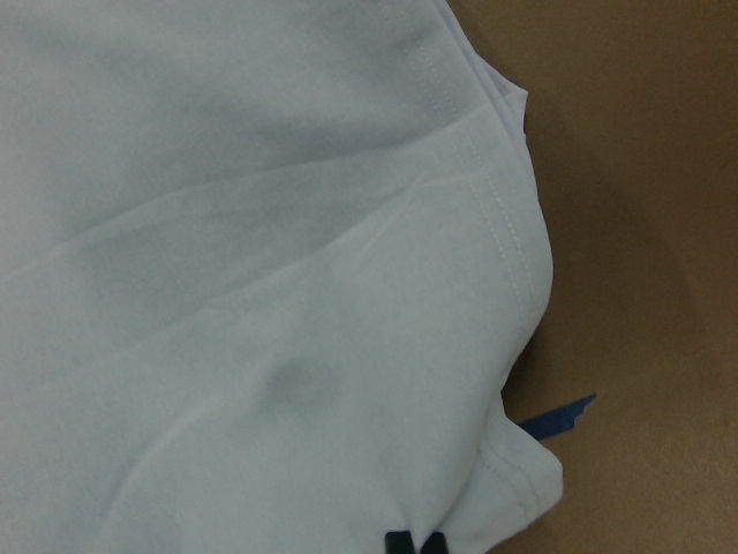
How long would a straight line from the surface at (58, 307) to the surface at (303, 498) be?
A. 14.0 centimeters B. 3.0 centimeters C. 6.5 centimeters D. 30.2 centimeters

A

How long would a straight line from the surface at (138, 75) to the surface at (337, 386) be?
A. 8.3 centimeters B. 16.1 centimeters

B

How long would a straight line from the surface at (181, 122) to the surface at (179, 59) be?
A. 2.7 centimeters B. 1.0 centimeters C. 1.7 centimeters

A

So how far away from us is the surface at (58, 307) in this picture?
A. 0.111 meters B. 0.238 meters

B

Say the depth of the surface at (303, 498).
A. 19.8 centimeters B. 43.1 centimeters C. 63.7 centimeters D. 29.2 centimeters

A

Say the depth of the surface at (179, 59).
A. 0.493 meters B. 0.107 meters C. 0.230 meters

C

